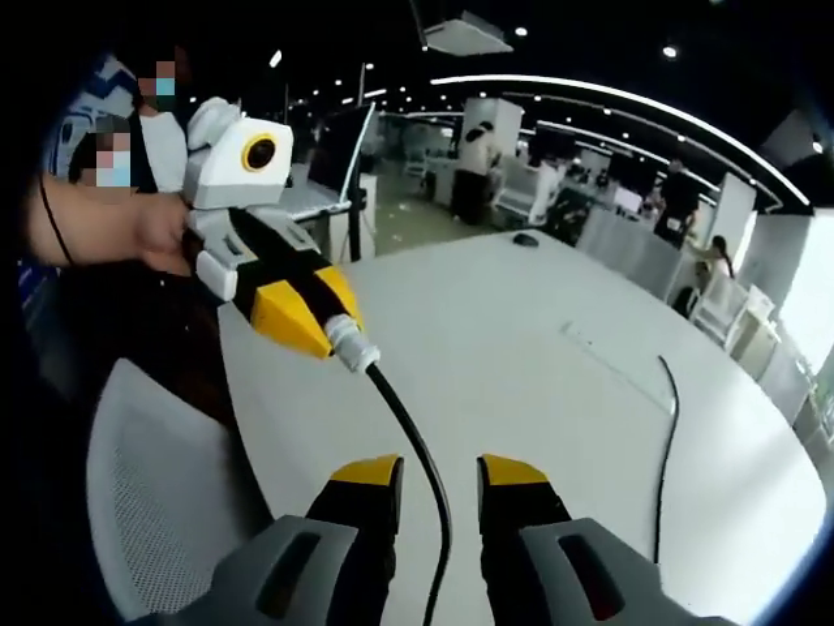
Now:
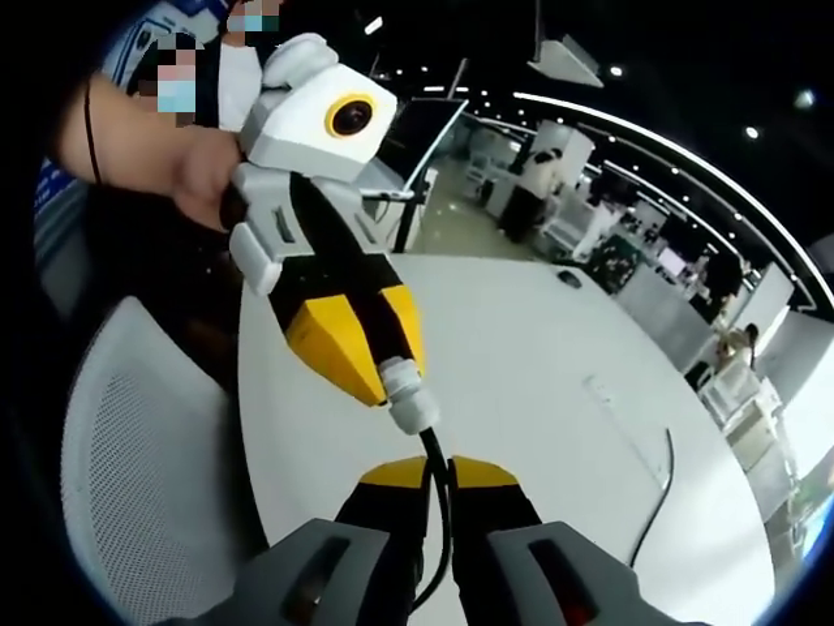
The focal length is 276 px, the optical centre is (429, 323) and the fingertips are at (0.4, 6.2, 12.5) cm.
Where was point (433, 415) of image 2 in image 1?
[373, 353]
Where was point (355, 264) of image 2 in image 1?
[290, 258]
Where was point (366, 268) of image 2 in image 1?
[300, 259]
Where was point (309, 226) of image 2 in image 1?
[251, 241]
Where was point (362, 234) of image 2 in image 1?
[293, 237]
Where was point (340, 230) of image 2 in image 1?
[275, 238]
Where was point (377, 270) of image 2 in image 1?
[308, 259]
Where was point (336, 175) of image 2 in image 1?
[264, 200]
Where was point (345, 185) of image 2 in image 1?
[274, 206]
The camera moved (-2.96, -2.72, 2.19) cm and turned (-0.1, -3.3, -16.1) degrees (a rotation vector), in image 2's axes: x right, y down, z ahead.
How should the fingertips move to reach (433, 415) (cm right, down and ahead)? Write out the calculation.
In image 1: (373, 353)
Lens distortion: small
Corrected for the turn = (373, 353) rotated by (0.1, 3.3, 16.1) degrees = (383, 338)
Shift in y = 338 − 415 = -77 px
Pixels from centre = 338 − 323 = 15 px
Depth = (focal length × move down − pixels from centre × move ahead) ÷ shift = (276 × (-2.72) − 15 × 2.19) ÷ (-77) = (-750.72 − 32.85) ÷ (-77) = -783.57 ÷ (-77) = 10.2 cm
Right of the camera = (x − centre x) × depth ÷ focal length = (433 − 429) × 10.2 ÷ 276 = 0.1 cm
Down from the camera = (y − centre y) × depth ÷ focal length = (415 − 323) × 10.2 ÷ 276 = 3.4 cm
From the fingertips = (right, down, depth) − fingertips = (0.1, 3.4, 10.2) − (0.4, 6.2, 12.5) = (-0.3, -2.8, -2.3) cm
Between the fingers? no
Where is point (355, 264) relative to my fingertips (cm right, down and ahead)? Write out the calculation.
In image 1: (290, 258)
Lens distortion: too large to triangulate
Estimated depth ≈ 13.1 cm
Right of the camera ≈ -3.7 cm
Down from the camera ≈ -2.9 cm
From the fingertips = (right, down, depth) − fingertips = (-3.7, -2.9, 13.1) − (0.4, 6.2, 12.5) = (-4.1, -9.1, 0.6) cm
Between the fingers? no
